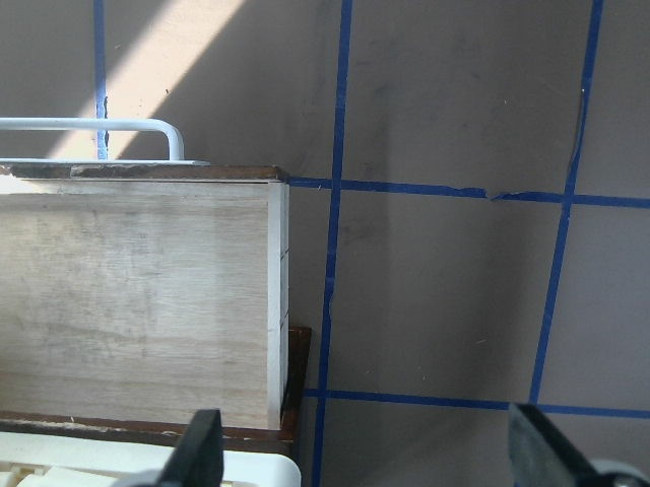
Prompt: In a straight line, how far is the white bar handle at (7, 124) from the fingertips?
1: 13 inches
2: 20 inches
3: 6 inches
4: 9 inches
Response: 1

